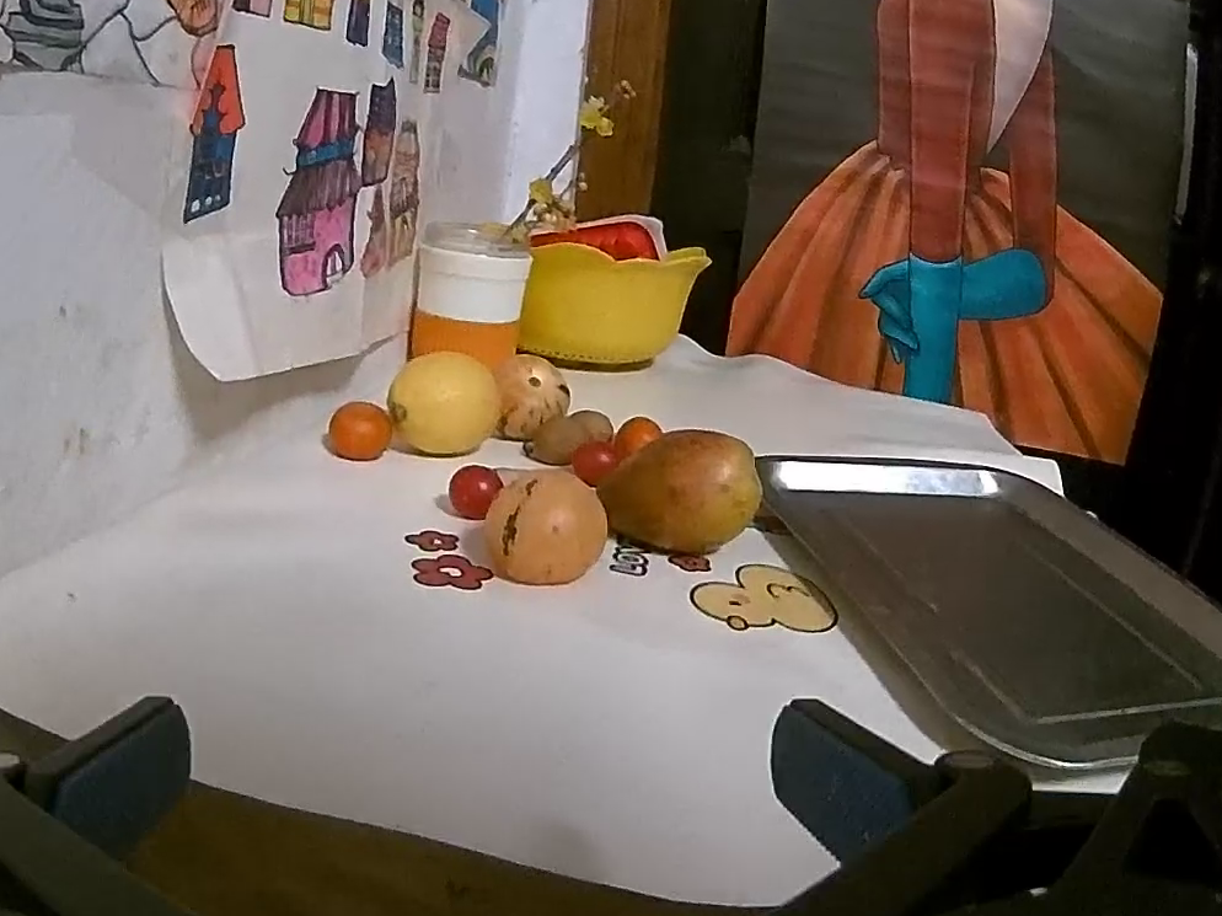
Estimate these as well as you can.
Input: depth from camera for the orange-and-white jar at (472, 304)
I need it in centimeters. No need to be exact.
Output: 65 cm
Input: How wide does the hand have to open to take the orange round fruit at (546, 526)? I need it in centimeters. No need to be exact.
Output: 5 cm
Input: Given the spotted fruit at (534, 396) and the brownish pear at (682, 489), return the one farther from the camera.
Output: the spotted fruit
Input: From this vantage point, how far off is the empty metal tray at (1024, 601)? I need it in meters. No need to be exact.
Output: 0.37 m
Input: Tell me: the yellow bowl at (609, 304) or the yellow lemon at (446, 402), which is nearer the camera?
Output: the yellow lemon
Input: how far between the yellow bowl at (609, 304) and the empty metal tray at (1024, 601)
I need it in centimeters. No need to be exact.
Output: 42 cm
